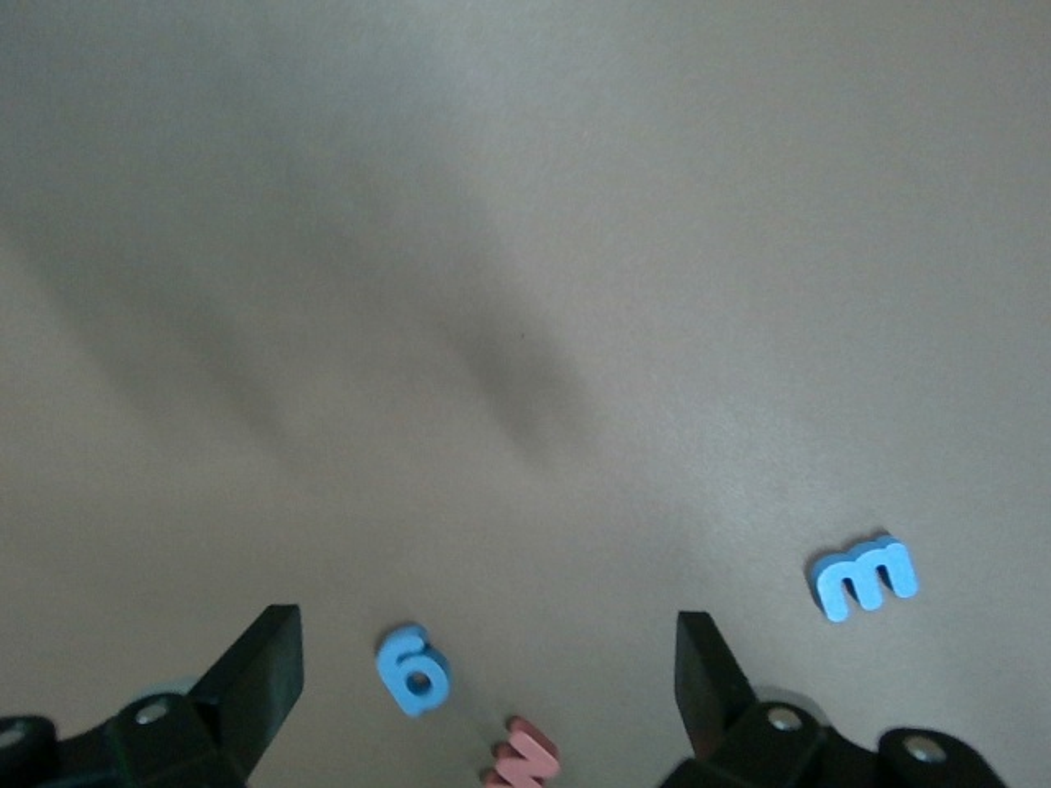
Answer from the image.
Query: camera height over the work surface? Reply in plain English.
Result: The camera is 234mm above the work surface.
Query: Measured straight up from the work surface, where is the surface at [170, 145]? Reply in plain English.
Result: The surface at [170, 145] is 0mm above the work surface.
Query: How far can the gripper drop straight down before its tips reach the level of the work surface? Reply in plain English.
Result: The tool tip's height over the work surface is 83mm.
